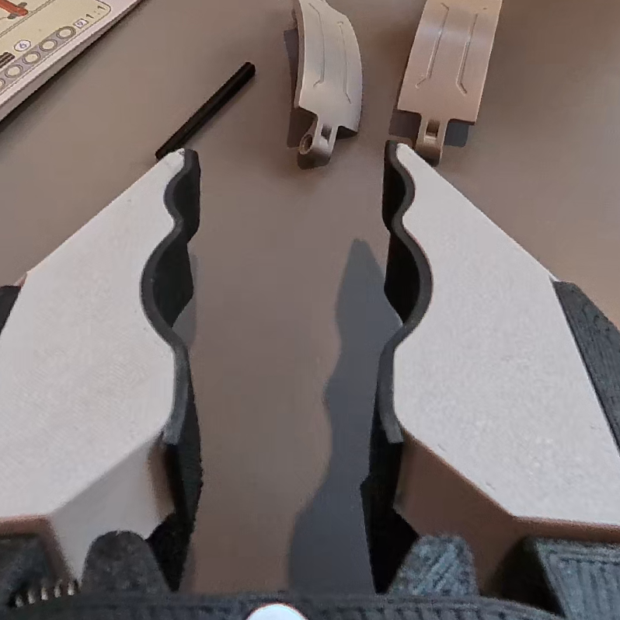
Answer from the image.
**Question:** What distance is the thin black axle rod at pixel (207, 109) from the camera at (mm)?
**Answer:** 201

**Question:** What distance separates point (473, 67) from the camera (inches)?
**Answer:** 7.2

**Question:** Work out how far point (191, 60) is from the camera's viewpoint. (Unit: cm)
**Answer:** 21.3

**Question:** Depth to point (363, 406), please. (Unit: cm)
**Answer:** 16.8

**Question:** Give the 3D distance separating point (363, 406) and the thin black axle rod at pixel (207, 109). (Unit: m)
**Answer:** 0.108

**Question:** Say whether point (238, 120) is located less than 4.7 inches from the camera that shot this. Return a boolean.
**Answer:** false

